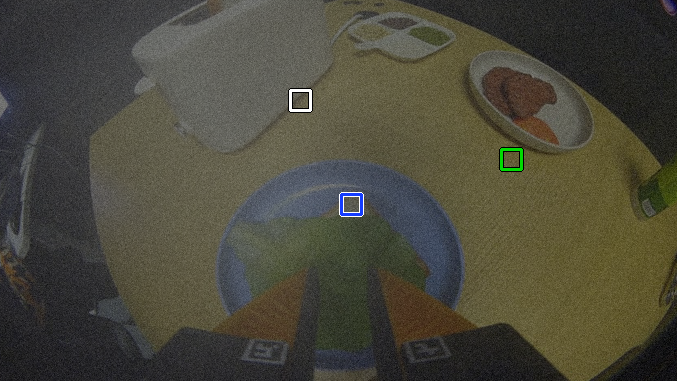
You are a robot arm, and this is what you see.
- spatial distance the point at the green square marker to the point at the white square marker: 10.9 inches
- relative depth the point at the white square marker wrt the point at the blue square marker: 4.1 inches
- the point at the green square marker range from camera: 10.1 inches
